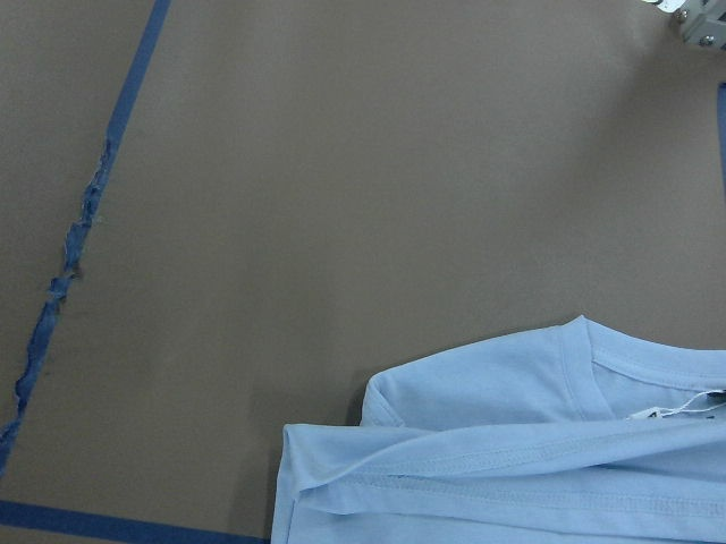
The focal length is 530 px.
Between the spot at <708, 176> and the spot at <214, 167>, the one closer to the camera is the spot at <214, 167>.
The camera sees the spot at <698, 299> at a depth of 32.8 cm.
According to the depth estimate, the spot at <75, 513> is 24.5 cm from the camera.
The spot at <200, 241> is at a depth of 29.7 cm.
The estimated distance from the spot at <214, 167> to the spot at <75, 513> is 19.4 cm.
